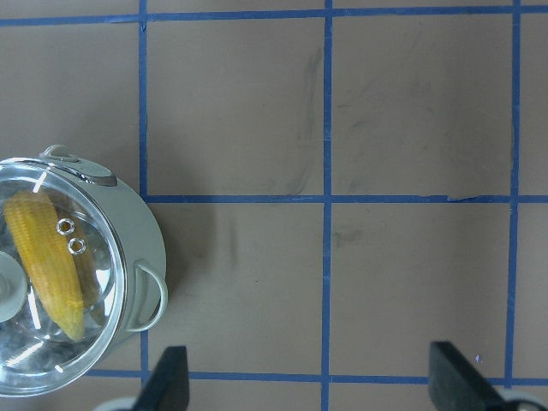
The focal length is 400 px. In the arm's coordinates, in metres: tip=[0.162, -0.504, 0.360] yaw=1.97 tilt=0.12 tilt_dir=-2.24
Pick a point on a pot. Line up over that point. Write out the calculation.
Pot: at (82, 253)
Spot straight below the gripper: (302, 252)
Error right in the picture ~ -0.261 m
Error up in the picture ~ 0.009 m
Picture right, in the arm's axes = (cos(yaw), sin(yaw)) = (cos(1.97), sin(1.97)) = (-0.389, 0.921)
Picture up, in the arm's axes = (-sin(yaw), cos(yaw)) = (-0.921, -0.389)
Move = error right * picture right + error up * picture up = -0.261 * (-0.389, 0.921) + 0.009 * (-0.921, -0.389) = (0.093, -0.244) m
Target = tip + move = (0.162, -0.504) + (0.093, -0.244) = (0.255, -0.748) m
Distance to move = sqrt(0.093**2 + (-0.244)**2) = 0.261 m
Lined up before the move (within 0.02 m)? 0.261 >= 0.02, so no
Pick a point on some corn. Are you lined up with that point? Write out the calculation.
Corn: at (29, 211)
Spot straight below the gripper: (302, 252)
Error right in the picture ~ -0.305 m
Error up in the picture ~ 0.059 m
Picture right, in the arm's axes = (cos(yaw), sin(yaw)) = (cos(1.97), sin(1.97)) = (-0.389, 0.921)
Picture up, in the arm's axes = (-sin(yaw), cos(yaw)) = (-0.921, -0.389)
Move = error right * picture right + error up * picture up = -0.305 * (-0.389, 0.921) + 0.059 * (-0.921, -0.389) = (0.064, -0.304) m
Target = tip + move = (0.162, -0.504) + (0.064, -0.304) = (0.226, -0.808) m
Distance to move = sqrt(0.064**2 + (-0.304)**2) = 0.311 m
Lined up (within 0.02 m)? 0.311 >= 0.02, so no
